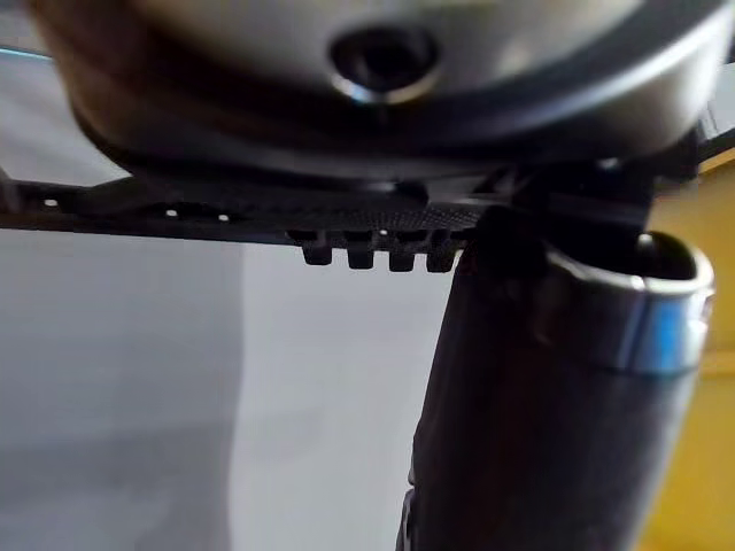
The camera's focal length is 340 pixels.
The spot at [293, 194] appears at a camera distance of 6 centimetres.
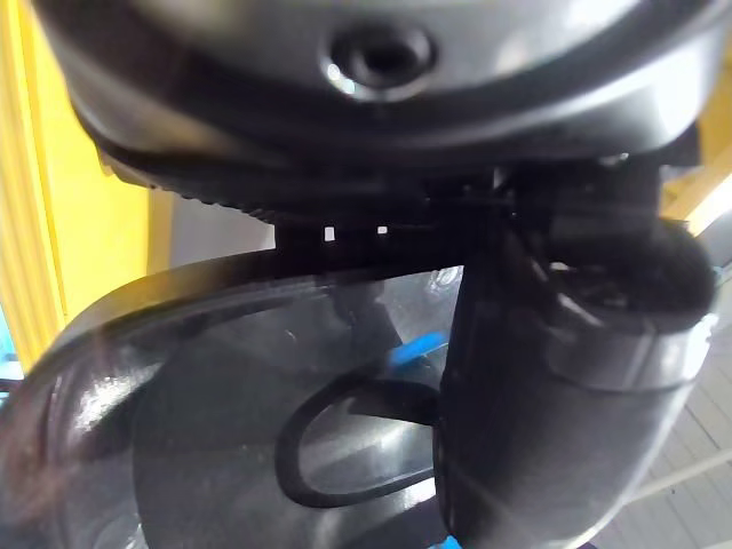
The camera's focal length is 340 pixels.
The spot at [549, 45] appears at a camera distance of 4 centimetres.
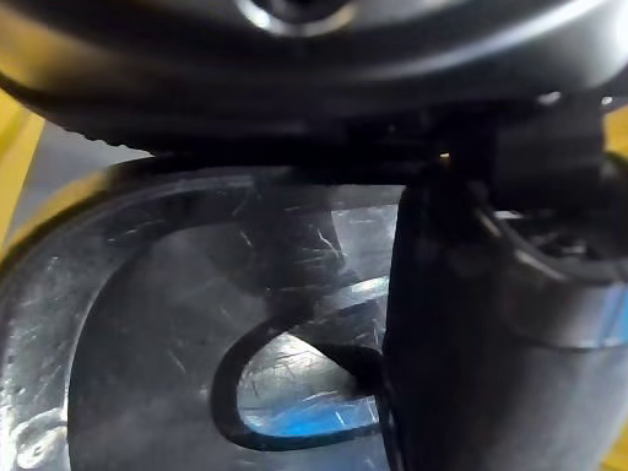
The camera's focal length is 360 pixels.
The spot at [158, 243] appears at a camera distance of 9 centimetres.
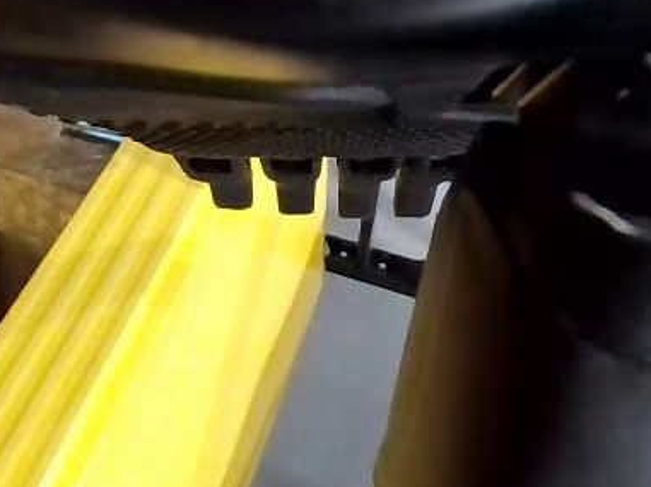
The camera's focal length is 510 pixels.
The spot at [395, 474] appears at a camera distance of 7 centimetres.
